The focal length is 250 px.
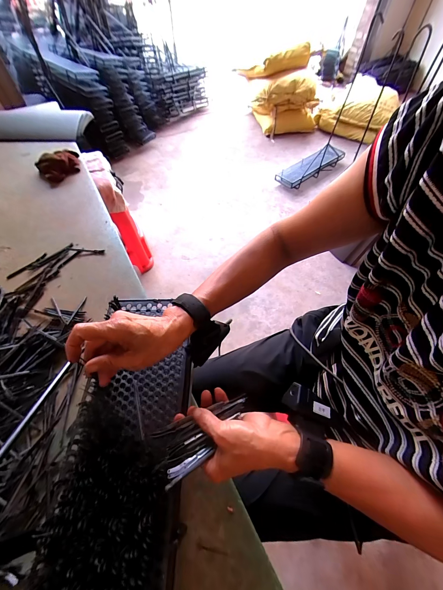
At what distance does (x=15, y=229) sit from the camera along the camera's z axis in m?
0.644

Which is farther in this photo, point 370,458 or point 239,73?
point 239,73

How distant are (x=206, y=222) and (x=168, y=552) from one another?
4.427ft

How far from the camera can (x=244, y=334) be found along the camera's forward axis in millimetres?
1093

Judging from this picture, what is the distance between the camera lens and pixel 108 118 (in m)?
1.455

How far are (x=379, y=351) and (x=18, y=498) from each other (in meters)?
0.520

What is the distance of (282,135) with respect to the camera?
6.182 feet

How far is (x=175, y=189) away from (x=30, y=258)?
1.174 meters

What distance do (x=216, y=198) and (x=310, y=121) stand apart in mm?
1120

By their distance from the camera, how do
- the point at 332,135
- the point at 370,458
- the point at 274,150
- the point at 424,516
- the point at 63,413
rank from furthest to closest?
the point at 274,150 > the point at 332,135 > the point at 63,413 > the point at 370,458 > the point at 424,516

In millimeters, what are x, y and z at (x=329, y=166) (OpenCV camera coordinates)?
(737, -879, 1707)

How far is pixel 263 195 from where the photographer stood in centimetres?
153.2

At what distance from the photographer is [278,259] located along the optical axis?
0.377m

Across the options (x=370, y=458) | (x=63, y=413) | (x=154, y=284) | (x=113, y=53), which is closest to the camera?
(x=370, y=458)

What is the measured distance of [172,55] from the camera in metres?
1.709

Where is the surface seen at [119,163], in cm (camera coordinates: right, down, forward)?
(-67.8, -87.7, 165.7)

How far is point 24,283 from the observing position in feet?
1.796

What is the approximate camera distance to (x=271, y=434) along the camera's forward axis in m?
0.266

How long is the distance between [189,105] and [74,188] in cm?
156.6

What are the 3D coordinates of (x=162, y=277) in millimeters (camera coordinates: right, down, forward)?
(-293, -88, 1247)

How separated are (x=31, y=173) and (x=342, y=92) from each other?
2493mm

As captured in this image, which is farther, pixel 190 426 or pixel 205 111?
pixel 205 111

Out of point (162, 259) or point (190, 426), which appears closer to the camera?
point (190, 426)
